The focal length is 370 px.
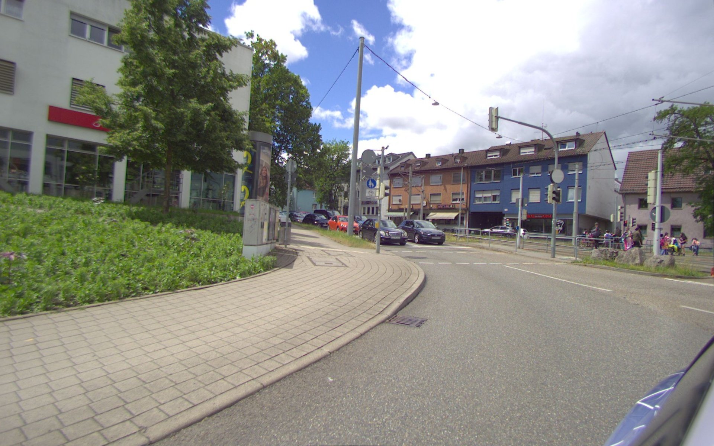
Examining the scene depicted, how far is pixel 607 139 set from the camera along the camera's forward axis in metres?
45.6

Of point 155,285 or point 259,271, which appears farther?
point 259,271

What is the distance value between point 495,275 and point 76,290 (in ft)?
30.9

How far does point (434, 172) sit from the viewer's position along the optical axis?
5667 centimetres

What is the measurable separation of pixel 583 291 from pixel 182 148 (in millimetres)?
13825

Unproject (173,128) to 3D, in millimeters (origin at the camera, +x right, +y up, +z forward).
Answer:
(-6899, 3346, 14250)

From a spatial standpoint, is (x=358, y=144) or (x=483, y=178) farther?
(x=483, y=178)

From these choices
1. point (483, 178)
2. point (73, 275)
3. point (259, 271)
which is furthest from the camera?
point (483, 178)

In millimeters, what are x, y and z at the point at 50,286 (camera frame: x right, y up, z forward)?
(-3996, -858, 4882)

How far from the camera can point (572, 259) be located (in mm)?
14570

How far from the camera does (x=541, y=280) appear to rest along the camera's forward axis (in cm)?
962

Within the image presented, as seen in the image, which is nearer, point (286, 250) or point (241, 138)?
point (286, 250)

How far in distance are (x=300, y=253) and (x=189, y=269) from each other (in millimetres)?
4582

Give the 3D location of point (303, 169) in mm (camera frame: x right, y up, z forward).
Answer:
(-4907, 4790, 37395)

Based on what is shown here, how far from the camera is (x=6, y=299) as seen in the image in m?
4.70

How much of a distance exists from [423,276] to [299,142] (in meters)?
31.0

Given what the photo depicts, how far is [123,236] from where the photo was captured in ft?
29.7

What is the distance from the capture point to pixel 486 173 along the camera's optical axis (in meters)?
53.8

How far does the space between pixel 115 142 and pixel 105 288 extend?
911 centimetres

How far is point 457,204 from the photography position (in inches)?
2094

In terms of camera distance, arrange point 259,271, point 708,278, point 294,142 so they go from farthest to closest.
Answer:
point 294,142 → point 708,278 → point 259,271

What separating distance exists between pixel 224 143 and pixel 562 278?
1205 centimetres

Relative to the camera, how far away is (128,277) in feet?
21.2
